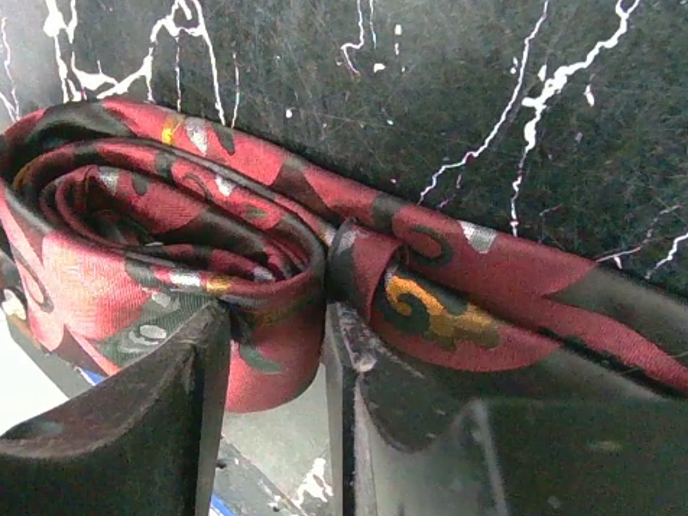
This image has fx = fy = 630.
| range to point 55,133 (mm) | 172 |
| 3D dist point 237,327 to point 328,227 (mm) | 31 |
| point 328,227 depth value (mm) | 145 |
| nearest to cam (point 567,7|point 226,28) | point 567,7 |
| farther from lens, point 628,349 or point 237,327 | point 237,327 |
